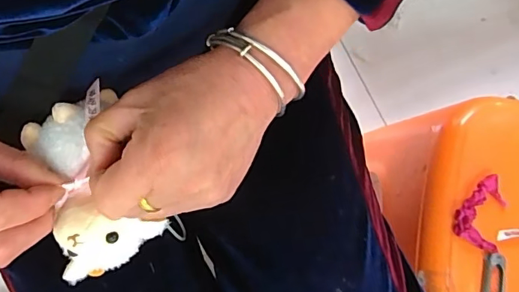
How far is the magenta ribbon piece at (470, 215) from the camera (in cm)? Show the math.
Endpoints: (493, 173), (480, 249)
Actual size ≈ 7.1 cm
Apparent size = √((493 − 480)² + (249 − 173)²) = 77 px
Focal length ≈ 460 px
Depth = focal length × actual size / apparent size = 460 × 7.1 / 77 = 42.4 cm
